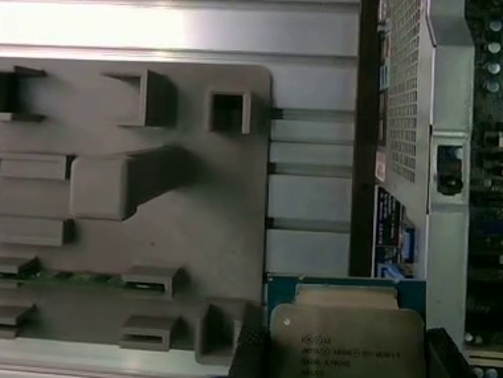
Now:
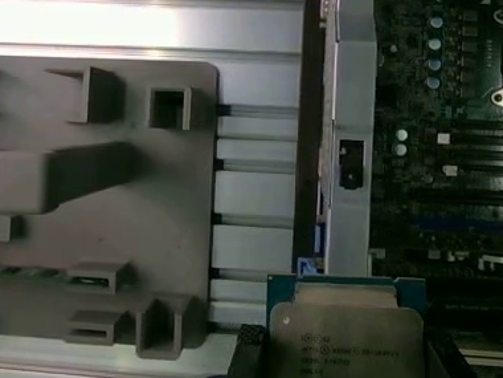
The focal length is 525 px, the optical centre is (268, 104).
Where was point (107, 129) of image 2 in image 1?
[159, 133]
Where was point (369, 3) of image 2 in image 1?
[460, 7]
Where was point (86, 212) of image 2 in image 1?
[138, 217]
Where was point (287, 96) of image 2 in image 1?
[340, 99]
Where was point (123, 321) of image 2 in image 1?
[177, 326]
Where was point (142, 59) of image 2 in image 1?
[193, 62]
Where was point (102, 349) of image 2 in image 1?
[158, 354]
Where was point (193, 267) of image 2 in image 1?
[248, 272]
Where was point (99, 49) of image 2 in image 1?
[150, 52]
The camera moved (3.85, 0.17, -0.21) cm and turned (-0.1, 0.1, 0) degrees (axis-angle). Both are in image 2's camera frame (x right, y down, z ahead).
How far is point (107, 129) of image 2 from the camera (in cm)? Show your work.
In image 1: (159, 133)
Lens distortion: small
With the camera's turn undone = (159, 133) rotated by (0.1, -0.1, 0) degrees = (158, 132)
Parallax in x = 158 - 107 = 51 px
Pixels from centre = 158 - 268 = -110 px
Depth = (focal length × move right - pixels from centre × move ahead) / parallax = (525 × 3.85 - (-110) × (-0.21)) / 51 = (2021.25 - 23.1) / 51 = 1998.15 / 51 = 39.2 cm
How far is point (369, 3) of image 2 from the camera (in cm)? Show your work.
In image 1: (460, 7)
Lens distortion: small
With the camera's turn undone = (460, 7) rotated by (0.1, -0.1, 0) degrees = (459, 6)
Parallax in x = 459 - 369 = 90 px
Pixels from centre = 459 - 268 = 191 px
Depth = (focal length × move right - pixels from centre × move ahead) / parallax = (525 × 3.85 - 191 × (-0.21)) / 90 = (2021.25 - (-40.11)) / 90 = 2061.36 / 90 = 22.9 cm
